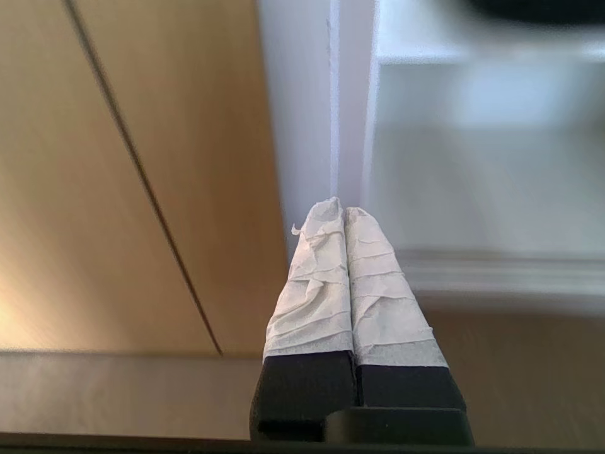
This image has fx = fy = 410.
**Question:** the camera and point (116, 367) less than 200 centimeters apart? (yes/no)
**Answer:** yes

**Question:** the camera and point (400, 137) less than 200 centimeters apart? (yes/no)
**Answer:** yes

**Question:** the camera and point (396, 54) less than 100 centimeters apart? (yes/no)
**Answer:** yes

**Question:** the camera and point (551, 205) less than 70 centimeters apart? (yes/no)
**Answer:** no

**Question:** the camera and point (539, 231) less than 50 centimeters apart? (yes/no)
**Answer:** no

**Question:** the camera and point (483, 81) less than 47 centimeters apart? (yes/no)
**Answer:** no

